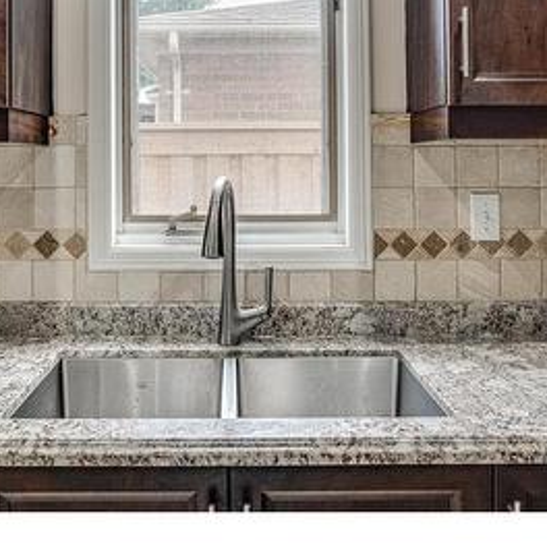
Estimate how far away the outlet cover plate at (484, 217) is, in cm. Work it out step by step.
Endpoints: (484, 191), (485, 242)
True size ≈ 11.7 cm
Apparent size = √((485 − 484)² + (242 − 191)²) = 51 px
Focal length ≈ 740 px
Distance = focal length × true size / apparent size = 740 × 11.7 / 51 = 169.8 cm
